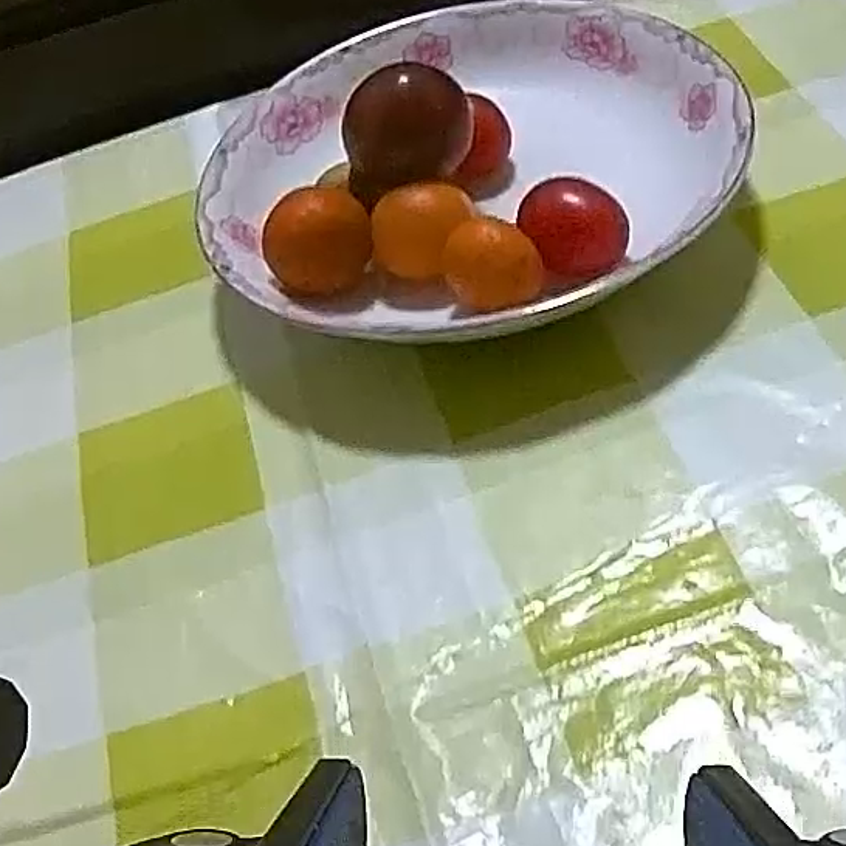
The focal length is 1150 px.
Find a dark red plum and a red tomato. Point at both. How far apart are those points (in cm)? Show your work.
Dark red plum: pixel (408, 121), depth ≈ 33.7 cm
Red tomato: pixel (574, 226), depth ≈ 32.8 cm
Gap across the image ≈ 6.2 cm
Depth gap = 33.7 − 32.8 = 0.9 cm
Distance = √(gap across the image² + depth gap²) = √(6.2² + 0.9²) = 6.3 cm
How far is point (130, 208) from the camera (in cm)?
41.5
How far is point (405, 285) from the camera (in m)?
0.351
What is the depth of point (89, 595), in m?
0.304
